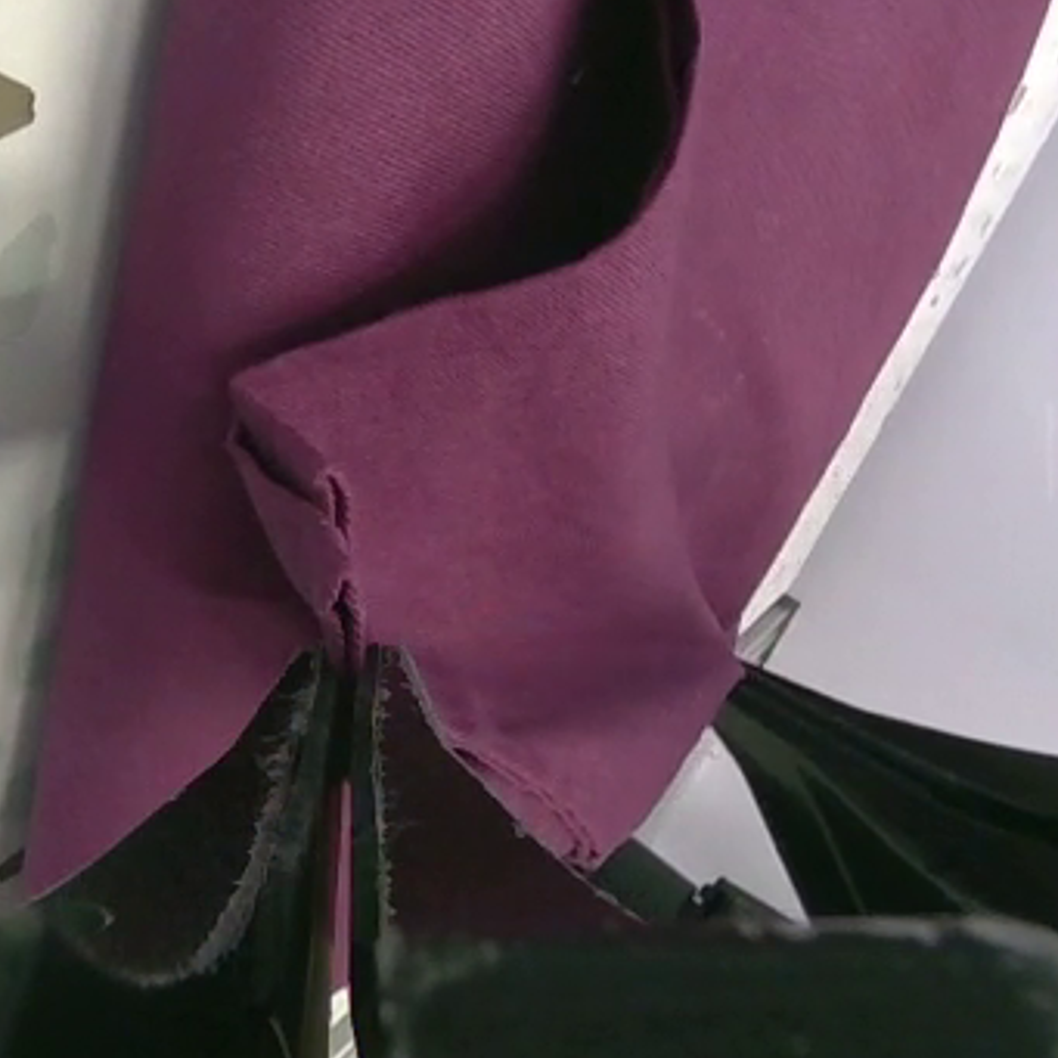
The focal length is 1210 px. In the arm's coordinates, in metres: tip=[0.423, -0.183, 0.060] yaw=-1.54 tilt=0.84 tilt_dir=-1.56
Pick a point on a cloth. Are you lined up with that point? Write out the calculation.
Cloth: pixel (606, 20)
Where the gripper would land if it went straight down: (195, 523)
Offset right in the image ≈ 0.080 m
Offset up in the image ≈ 0.040 m
Image right, in the arm's axes = (cos(yaw), sin(yaw)) = (cos(-1.54), sin(-1.54)) = (0.031, -1.000)
Image up, in the arm's axes = (-sin(yaw), cos(yaw)) = (1.000, 0.031)
Move = offset right * image right + offset up * image up = 0.080 * (0.031, -1.000) + 0.040 * (1.000, 0.031) = (0.042, -0.079) m
Goal = tip + move = (0.423, -0.183) + (0.042, -0.079) = (0.465, -0.262) m
Distance to move = sqrt(0.042^2 + (-0.079)^2) = 0.089 m
Lined up (within 0.02 m)? 0.089 >= 0.02, so no
